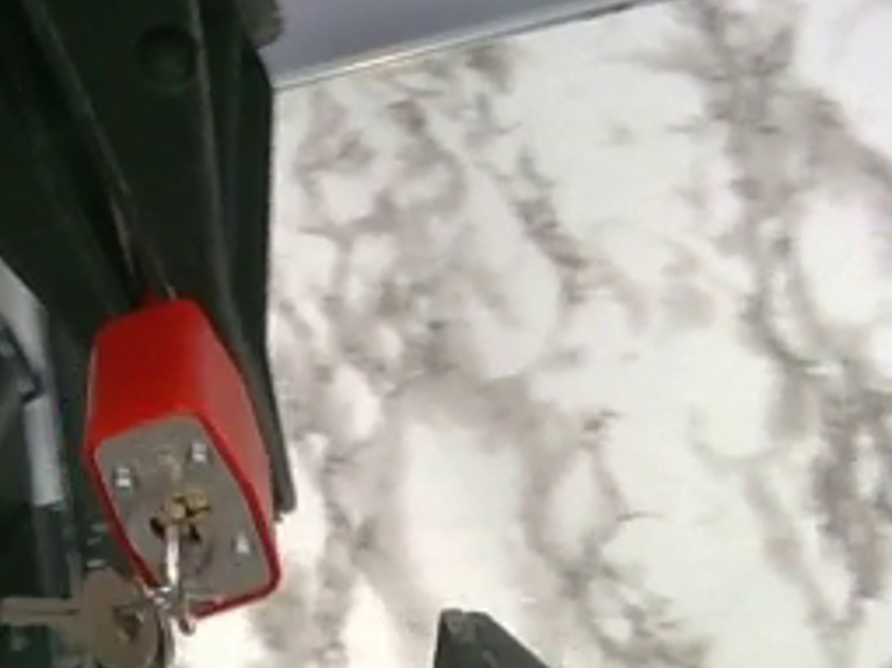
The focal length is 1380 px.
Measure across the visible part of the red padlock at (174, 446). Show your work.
Real size ≈ 4.3 cm
Endpoints: (130, 315), (228, 607)
Size in pixels = √((228 - 130)² + (607 - 315)²) = 308 px
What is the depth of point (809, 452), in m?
0.60
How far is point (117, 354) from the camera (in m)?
0.19
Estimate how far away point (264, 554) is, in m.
0.18
